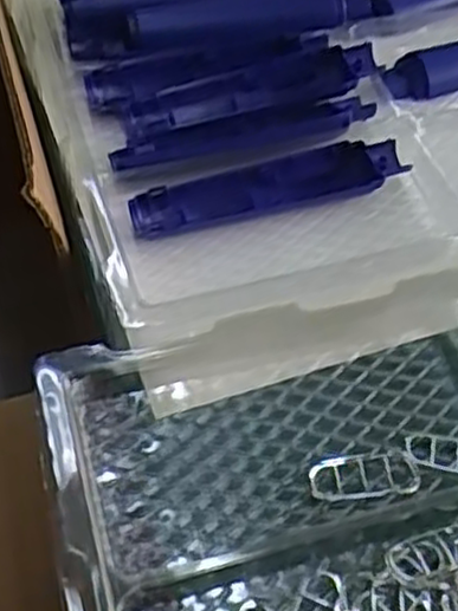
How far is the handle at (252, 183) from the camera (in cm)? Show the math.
Endpoints: (129, 216), (397, 158)
True size ≈ 16.4 cm
Size in pixels = √((397 − 129)² + (216 − 158)²) = 274 px
Focal length ≈ 840 px
Depth = focal length × true size ÷ size in pixels = 840 × 16.4 ÷ 274 = 50.3 cm
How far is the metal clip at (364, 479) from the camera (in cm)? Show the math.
Endpoints: (308, 482), (419, 471)
True size ≈ 5.3 cm
Size in pixels = √((419 − 308)² + (482 − 471)²) = 112 px
Depth = focal length × true size ÷ size in pixels = 840 × 5.3 ÷ 112 = 39.8 cm
